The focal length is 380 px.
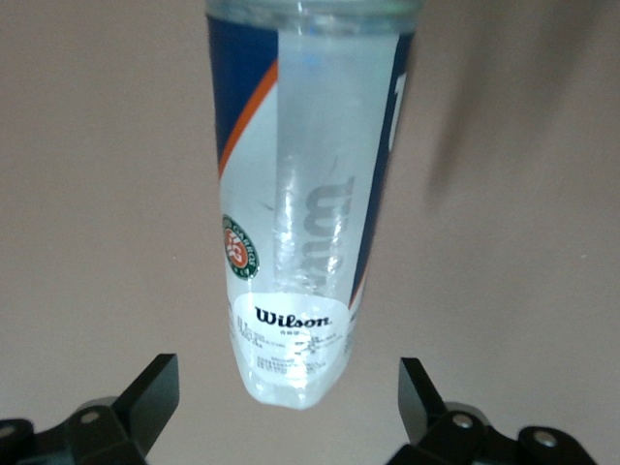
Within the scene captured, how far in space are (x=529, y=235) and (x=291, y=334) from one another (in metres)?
0.15

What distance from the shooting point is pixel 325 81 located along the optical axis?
0.11 meters

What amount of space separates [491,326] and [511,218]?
0.09 m

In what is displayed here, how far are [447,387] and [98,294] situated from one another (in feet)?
0.94

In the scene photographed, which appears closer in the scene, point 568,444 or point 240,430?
point 568,444

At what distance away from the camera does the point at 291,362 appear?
19.2cm

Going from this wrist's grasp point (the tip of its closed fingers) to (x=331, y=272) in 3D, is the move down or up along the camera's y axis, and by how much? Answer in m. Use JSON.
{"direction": "up", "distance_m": 0.047}

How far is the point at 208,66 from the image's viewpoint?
183 mm

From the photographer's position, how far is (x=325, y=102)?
0.381ft

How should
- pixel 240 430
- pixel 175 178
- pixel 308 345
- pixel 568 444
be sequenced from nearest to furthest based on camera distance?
pixel 568 444 → pixel 308 345 → pixel 175 178 → pixel 240 430

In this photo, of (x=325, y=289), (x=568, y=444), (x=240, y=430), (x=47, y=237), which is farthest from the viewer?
(x=240, y=430)

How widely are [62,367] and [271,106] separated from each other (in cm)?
37.5

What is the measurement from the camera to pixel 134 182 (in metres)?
0.23

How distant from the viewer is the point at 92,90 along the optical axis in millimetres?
199

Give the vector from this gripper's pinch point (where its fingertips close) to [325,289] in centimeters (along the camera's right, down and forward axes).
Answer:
(1.6, -3.9, 0.1)

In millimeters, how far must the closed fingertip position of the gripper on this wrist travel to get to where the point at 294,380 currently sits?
39

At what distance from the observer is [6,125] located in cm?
21.8

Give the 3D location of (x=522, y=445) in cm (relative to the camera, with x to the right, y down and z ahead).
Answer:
(5.4, 5.3, 9.5)

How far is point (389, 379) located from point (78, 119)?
28.2 cm

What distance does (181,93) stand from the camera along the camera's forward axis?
0.19 m

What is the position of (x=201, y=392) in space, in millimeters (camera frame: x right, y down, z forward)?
(-106, 148, 353)

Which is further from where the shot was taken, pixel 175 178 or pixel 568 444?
pixel 175 178

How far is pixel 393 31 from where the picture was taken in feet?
0.36

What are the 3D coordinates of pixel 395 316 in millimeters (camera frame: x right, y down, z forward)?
(58, 56, 262)

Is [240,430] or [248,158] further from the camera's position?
[240,430]

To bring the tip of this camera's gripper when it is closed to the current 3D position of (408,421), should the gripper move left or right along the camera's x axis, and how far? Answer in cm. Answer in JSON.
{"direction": "right", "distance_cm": 4.5}

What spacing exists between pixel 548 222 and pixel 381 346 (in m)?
0.14
